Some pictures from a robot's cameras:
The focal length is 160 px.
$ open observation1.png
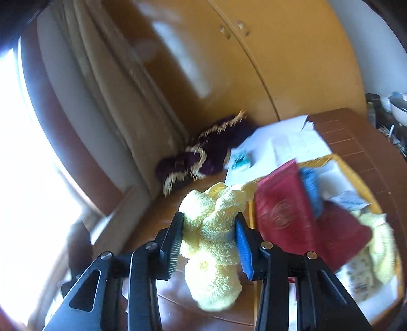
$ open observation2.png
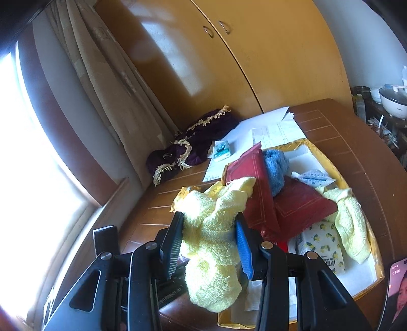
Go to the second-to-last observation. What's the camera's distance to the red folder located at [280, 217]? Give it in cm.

16.8 centimetres

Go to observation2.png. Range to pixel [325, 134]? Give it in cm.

29.6 centimetres

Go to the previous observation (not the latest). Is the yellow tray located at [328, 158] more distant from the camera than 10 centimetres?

Yep

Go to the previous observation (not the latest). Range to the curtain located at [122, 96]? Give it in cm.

43.5 centimetres

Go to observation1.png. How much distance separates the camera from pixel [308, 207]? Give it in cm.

14.5 centimetres

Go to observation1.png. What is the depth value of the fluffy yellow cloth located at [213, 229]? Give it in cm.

10.4 centimetres

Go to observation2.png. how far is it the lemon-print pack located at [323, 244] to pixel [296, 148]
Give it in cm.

21.4 centimetres

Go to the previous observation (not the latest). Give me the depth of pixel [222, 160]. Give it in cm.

50.1 centimetres

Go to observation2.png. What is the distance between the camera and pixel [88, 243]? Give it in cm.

35.0 centimetres

